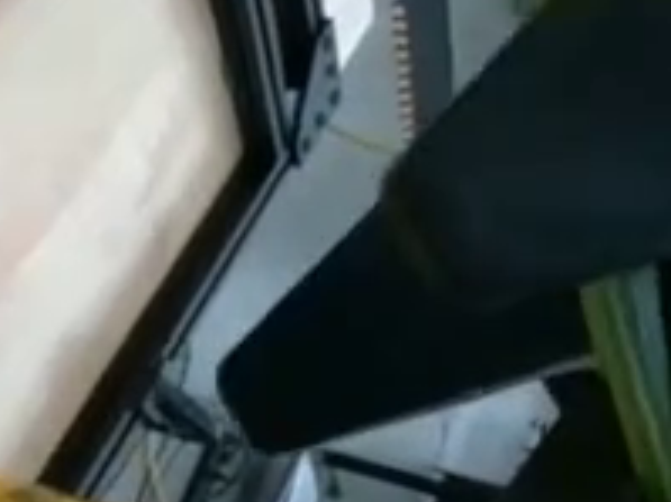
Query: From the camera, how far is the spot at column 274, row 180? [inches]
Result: 23.9 inches
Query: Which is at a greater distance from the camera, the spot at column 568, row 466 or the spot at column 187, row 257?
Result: The spot at column 187, row 257
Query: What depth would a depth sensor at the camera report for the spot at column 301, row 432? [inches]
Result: 5.1 inches
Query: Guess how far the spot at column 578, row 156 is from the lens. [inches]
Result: 3.5 inches
